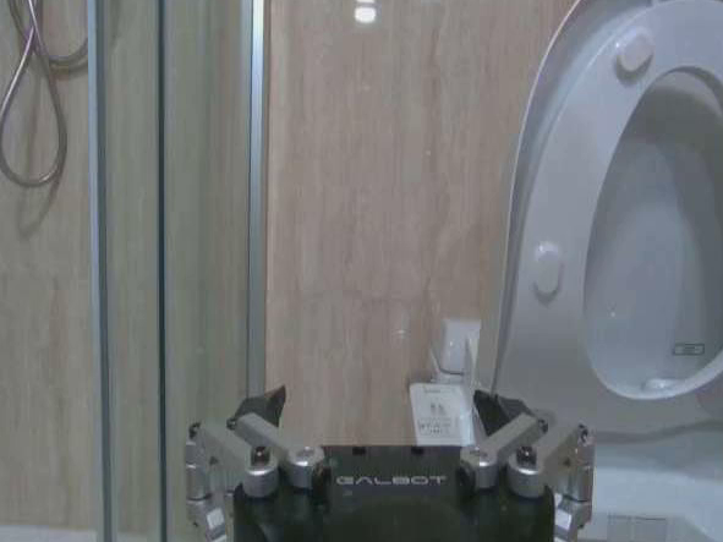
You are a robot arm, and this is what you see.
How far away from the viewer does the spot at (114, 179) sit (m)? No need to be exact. Approximately 0.42 m.
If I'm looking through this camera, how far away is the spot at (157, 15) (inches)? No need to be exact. Approximately 19 in.
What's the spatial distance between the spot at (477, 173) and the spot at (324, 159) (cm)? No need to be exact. Just about 33 cm.
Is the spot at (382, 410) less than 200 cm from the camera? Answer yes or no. Yes.
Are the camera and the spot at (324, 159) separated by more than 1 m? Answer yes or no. No.
